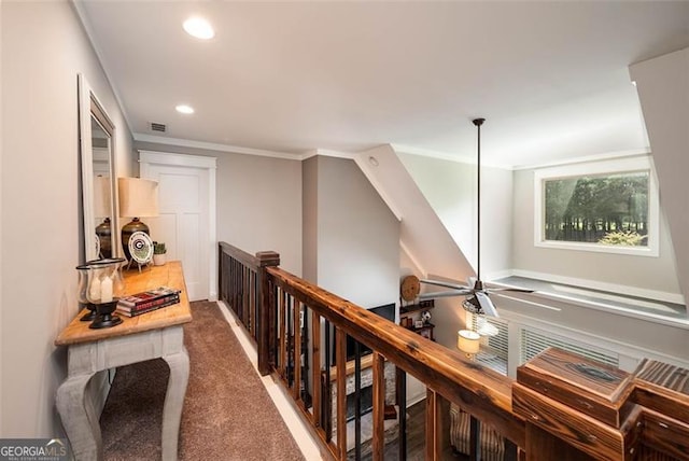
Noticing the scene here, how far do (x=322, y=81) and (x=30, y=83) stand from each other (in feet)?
5.64

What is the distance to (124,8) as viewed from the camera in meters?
1.55

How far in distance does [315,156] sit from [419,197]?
169 cm

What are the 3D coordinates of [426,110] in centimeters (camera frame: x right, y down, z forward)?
(80, -117, 285)

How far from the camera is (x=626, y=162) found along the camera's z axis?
160 inches

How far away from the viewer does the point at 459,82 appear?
231cm

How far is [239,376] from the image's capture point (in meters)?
2.12

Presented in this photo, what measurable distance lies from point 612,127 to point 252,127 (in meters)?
4.14

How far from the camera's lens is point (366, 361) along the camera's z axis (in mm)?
5219

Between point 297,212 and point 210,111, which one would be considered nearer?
point 210,111

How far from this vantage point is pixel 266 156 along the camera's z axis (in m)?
4.59

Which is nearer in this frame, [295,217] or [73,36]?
[73,36]

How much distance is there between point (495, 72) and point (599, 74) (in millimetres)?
743

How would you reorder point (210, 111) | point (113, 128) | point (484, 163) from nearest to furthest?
point (113, 128) < point (210, 111) < point (484, 163)

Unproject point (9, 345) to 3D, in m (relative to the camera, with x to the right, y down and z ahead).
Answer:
(-0.99, 0.34, 0.86)

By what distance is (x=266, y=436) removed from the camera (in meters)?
1.59

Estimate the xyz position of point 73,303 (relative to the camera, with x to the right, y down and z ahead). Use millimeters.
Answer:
(-1328, 357, 1438)

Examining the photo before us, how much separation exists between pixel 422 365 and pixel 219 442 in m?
1.34

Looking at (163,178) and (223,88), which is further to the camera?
(163,178)

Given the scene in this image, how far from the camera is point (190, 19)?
1630 millimetres

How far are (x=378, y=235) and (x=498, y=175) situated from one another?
235cm

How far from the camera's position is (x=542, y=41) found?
69.4 inches

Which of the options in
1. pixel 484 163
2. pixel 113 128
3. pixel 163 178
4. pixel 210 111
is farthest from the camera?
pixel 484 163
